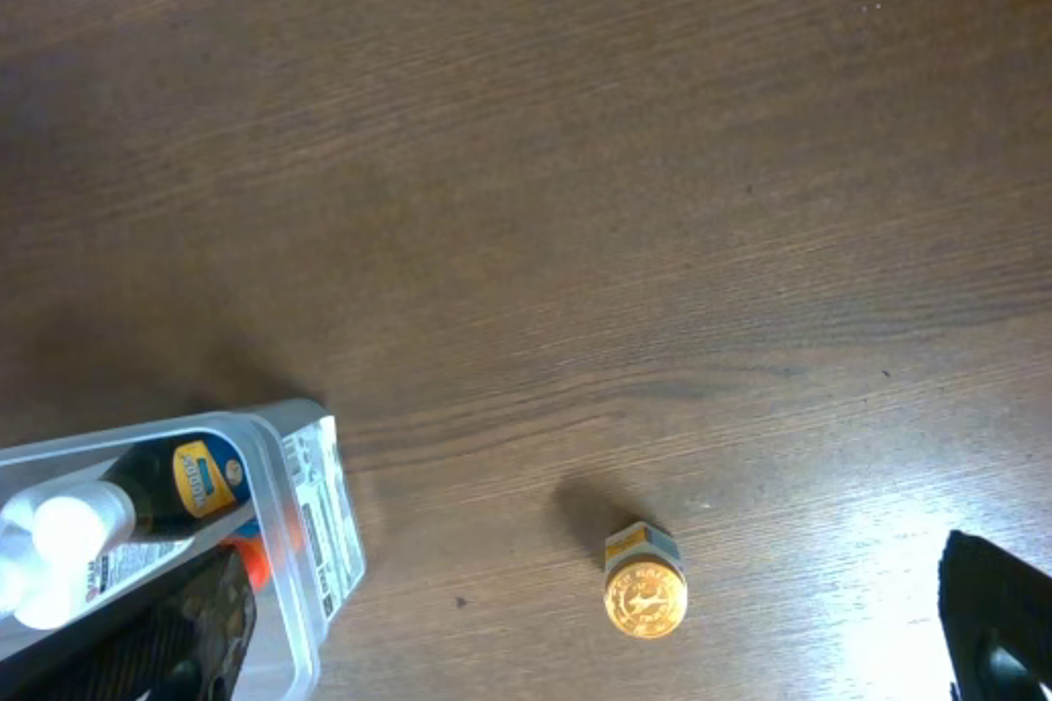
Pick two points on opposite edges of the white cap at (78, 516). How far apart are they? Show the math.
Real size ≈ 2.8 cm
Opposite edges: (65, 492), (100, 554)
Apparent size = √((100 − 65)² + (554 − 492)²) = 71 px
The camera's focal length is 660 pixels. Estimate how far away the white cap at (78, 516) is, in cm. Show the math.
Depth = focal length × real size / apparent size = 660 × 2.8 / 71 = 26.0 cm
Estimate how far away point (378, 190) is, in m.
0.354
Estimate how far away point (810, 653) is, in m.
0.366
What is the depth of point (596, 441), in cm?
36.0
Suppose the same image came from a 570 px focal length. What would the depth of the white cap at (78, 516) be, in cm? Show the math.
Depth = focal length × real size / apparent size = 570 × 2.8 / 71 = 22.5 cm
